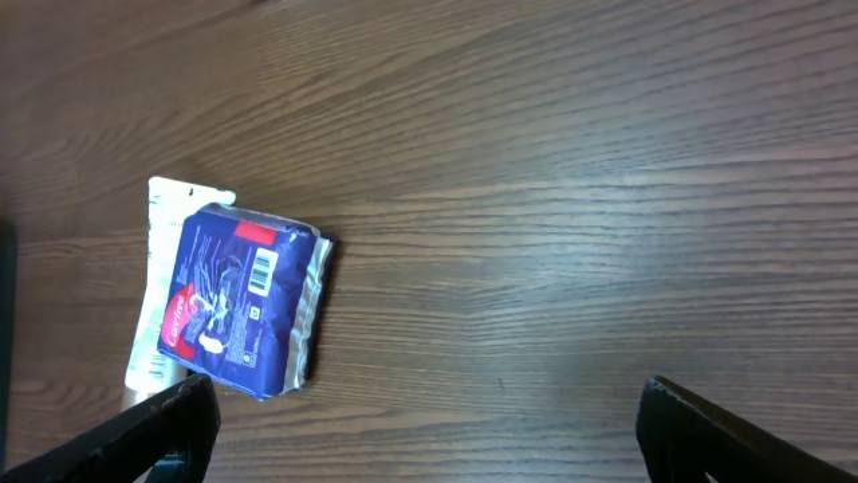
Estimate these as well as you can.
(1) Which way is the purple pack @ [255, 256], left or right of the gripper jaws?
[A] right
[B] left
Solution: [B] left
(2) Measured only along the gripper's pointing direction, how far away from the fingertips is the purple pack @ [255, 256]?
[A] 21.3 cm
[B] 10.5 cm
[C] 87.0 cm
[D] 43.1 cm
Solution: [A] 21.3 cm
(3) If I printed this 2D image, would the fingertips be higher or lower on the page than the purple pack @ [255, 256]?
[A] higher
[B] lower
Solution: [B] lower
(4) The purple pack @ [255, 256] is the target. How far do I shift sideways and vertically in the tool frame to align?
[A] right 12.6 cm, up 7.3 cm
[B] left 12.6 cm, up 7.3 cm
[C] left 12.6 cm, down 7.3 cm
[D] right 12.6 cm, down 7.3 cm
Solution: [C] left 12.6 cm, down 7.3 cm
